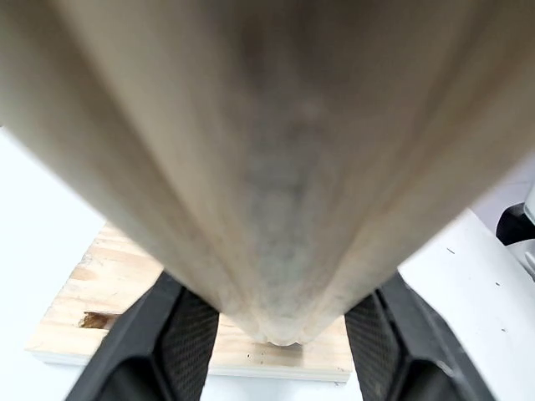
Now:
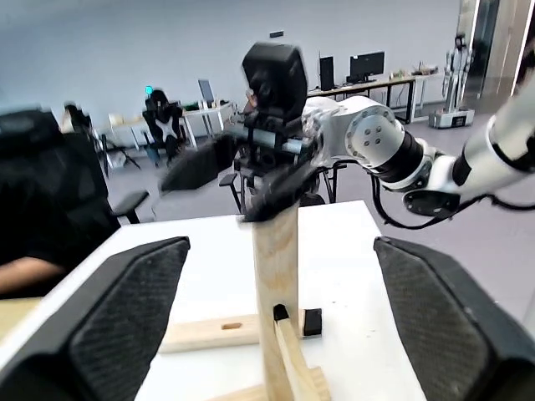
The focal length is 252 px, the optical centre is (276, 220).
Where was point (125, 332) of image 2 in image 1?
on the gripper
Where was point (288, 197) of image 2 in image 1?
moved
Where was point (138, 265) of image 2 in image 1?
on the gripper
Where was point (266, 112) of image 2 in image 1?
moved
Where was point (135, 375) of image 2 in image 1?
on the gripper
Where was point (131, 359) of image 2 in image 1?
on the gripper
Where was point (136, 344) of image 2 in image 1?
on the gripper
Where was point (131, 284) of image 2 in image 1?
on the gripper
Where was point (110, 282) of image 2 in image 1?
on the gripper
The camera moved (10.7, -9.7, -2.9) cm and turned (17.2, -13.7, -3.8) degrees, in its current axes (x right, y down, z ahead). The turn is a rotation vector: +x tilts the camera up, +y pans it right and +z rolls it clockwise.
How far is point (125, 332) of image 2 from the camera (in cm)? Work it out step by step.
Same point in image 1: it moves with the camera, so can't triangulate
Depth ≈ 6.1 cm
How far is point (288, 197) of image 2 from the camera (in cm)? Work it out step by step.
Same point in image 1: it moved, so can't triangulate
Depth ≈ 18.3 cm
